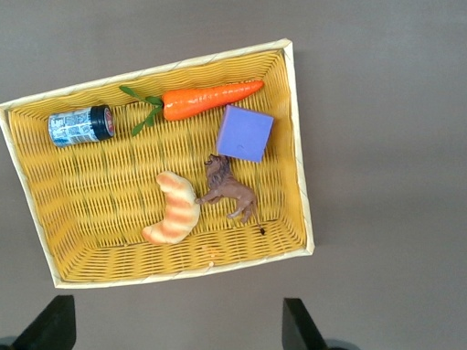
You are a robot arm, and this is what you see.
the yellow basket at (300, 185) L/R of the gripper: right
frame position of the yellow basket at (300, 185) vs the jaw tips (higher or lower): higher
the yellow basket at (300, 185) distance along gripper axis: 28.9 centimetres
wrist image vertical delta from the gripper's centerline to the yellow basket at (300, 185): 1.5 centimetres up
